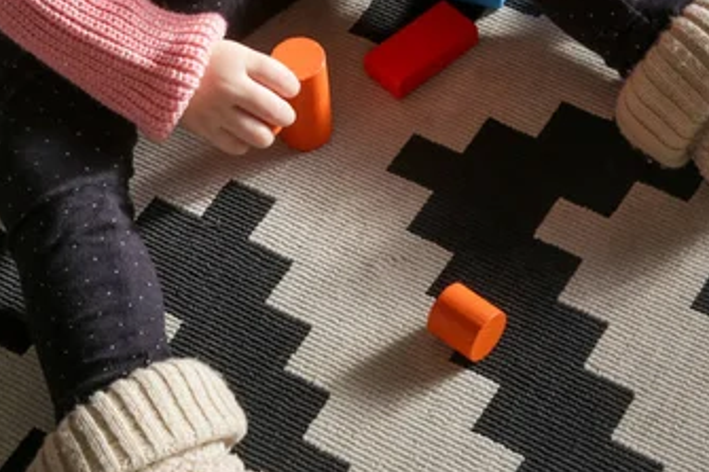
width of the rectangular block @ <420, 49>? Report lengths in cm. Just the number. 2.7
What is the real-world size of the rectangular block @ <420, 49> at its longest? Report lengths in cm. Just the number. 5.6
